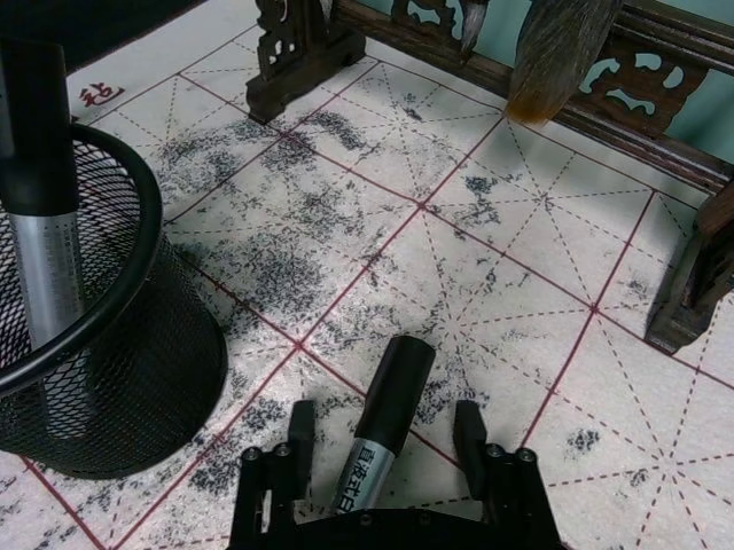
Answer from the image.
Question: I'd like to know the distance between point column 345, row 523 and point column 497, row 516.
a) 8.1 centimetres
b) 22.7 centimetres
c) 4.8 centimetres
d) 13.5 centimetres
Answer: c) 4.8 centimetres

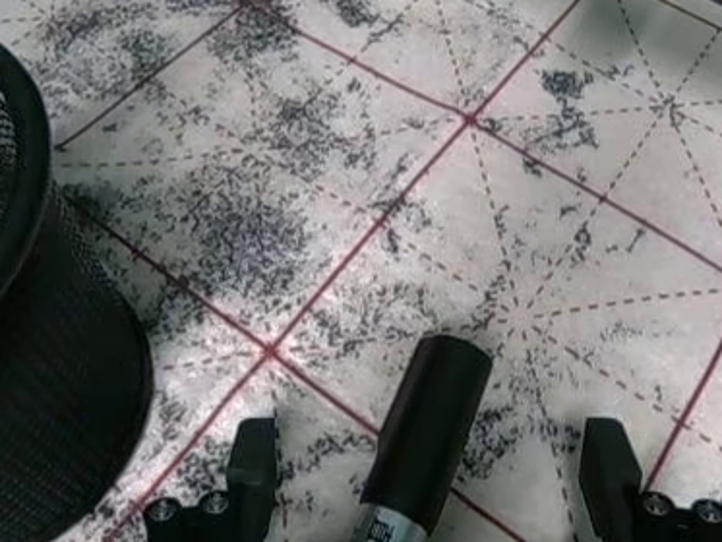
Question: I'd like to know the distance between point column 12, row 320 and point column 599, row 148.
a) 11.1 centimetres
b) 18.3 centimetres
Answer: b) 18.3 centimetres

